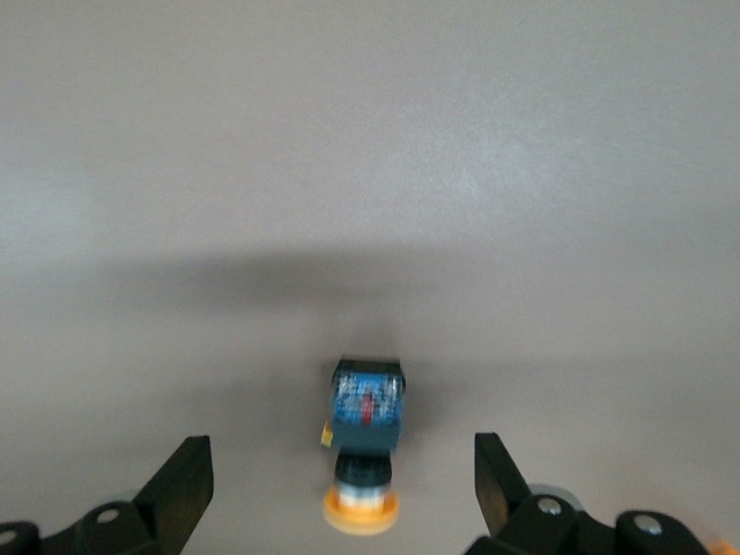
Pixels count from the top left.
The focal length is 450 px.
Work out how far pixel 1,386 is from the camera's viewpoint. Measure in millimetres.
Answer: 237 mm.
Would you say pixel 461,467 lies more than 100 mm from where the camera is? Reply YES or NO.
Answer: YES.
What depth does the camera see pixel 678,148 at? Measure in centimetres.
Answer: 21.3 cm.
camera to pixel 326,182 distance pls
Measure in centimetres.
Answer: 21.8 cm.
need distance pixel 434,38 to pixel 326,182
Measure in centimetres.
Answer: 8.3 cm.
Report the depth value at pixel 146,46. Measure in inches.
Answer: 8.3 in.
